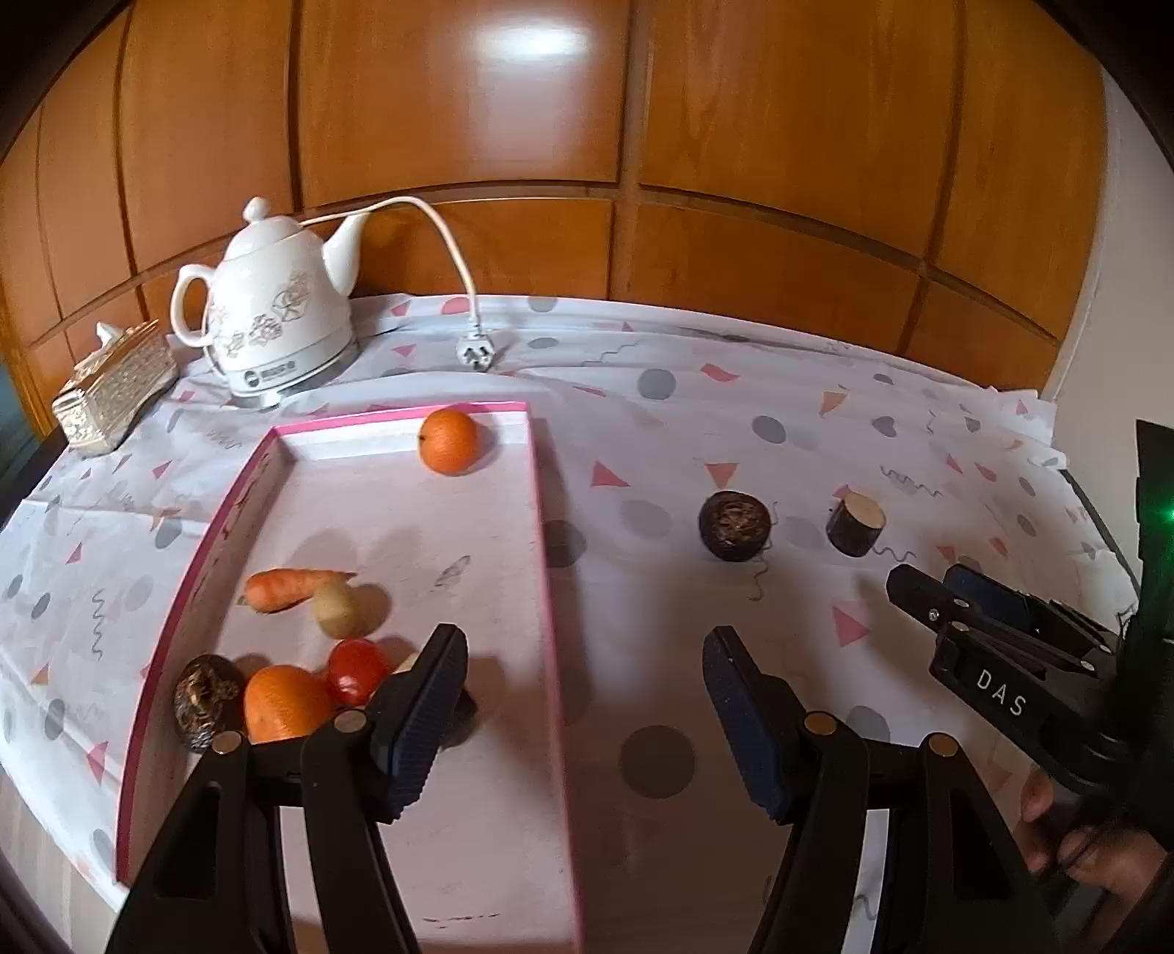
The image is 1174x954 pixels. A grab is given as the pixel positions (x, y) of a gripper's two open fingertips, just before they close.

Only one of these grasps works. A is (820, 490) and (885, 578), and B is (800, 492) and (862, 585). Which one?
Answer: A

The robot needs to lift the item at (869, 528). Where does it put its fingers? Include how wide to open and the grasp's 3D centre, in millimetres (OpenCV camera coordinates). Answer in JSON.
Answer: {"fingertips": [[820, 507], [886, 555]], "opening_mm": 55, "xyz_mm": [174, 12, 254]}

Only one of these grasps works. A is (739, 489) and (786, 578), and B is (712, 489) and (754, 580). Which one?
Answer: B

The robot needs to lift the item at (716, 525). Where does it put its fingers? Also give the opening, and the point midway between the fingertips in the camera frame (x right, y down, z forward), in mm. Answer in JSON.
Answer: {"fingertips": [[681, 509], [780, 554]], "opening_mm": 62, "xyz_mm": [83, 11, 244]}

